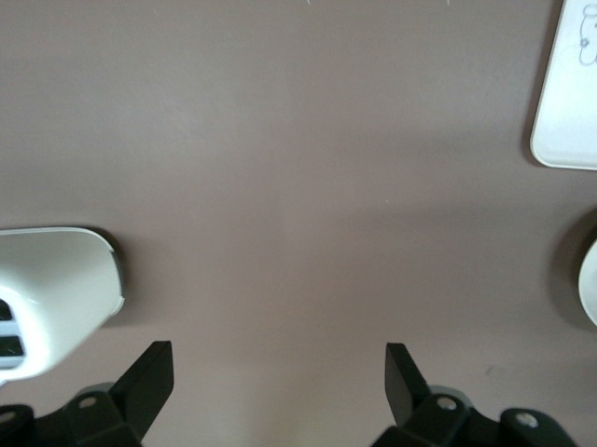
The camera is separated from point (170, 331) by 54.3 centimeters.
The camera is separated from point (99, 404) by 10.6 centimeters.
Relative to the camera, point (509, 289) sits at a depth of 51.4 centimeters.
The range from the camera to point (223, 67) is 44.1 centimeters.
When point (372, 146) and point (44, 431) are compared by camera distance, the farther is point (372, 146).
